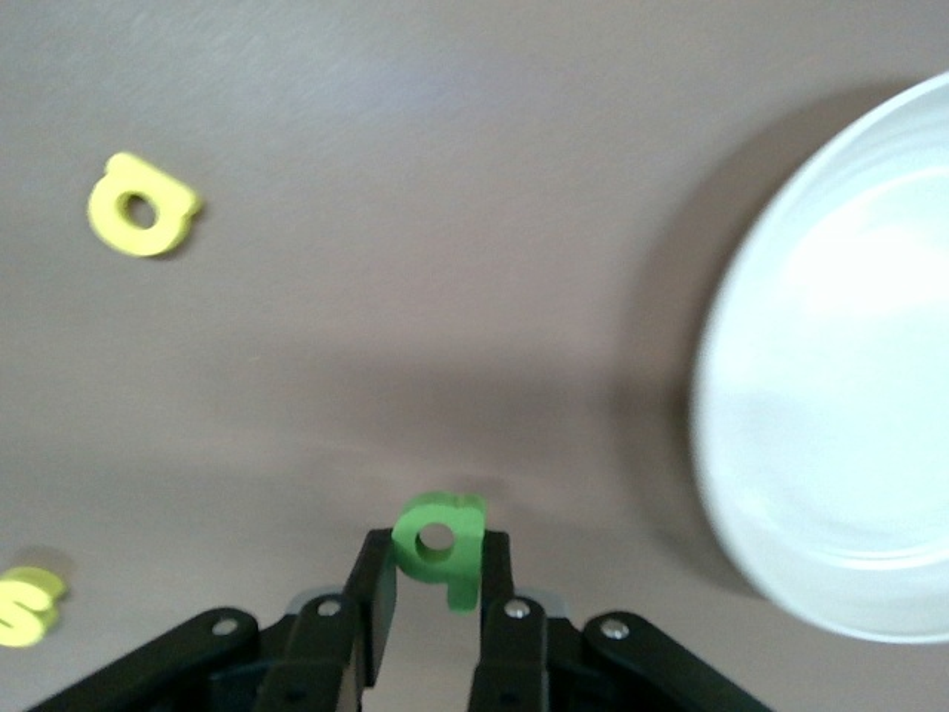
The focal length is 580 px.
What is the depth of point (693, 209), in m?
0.19
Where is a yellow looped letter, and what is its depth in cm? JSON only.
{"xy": [141, 203], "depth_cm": 16.9}
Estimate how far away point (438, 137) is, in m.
0.18
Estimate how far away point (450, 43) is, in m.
0.17
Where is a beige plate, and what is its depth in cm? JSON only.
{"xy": [832, 371], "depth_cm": 20.4}
